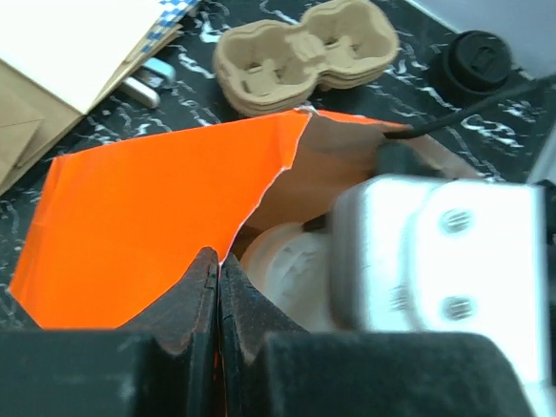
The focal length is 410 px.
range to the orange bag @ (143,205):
0.182 m
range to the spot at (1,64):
0.416 m
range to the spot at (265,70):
0.504 m
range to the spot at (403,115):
0.561 m
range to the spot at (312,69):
0.476 m
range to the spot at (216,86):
0.509 m
